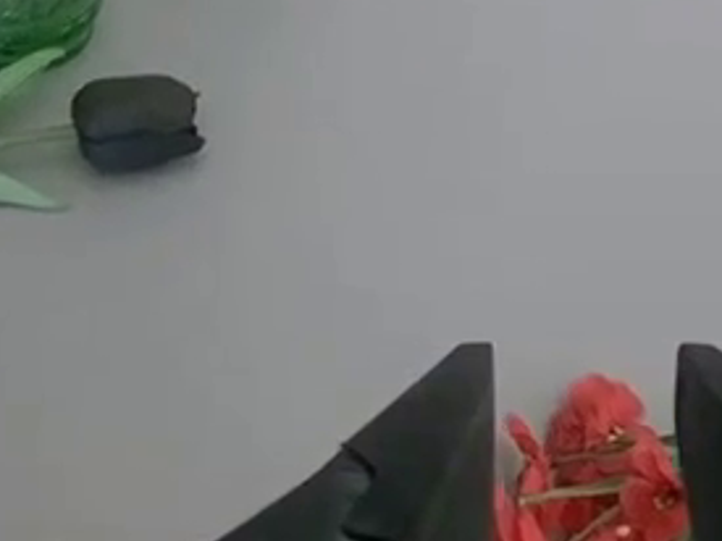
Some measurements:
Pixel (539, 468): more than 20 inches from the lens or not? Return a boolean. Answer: false
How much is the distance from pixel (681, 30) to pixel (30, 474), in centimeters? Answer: ~34.6 centimeters
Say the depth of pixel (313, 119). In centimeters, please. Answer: ~36.6 centimeters
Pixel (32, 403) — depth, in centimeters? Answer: ~29.9 centimeters
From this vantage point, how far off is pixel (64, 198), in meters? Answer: ~0.339 meters
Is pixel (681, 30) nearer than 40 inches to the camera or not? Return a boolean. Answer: true
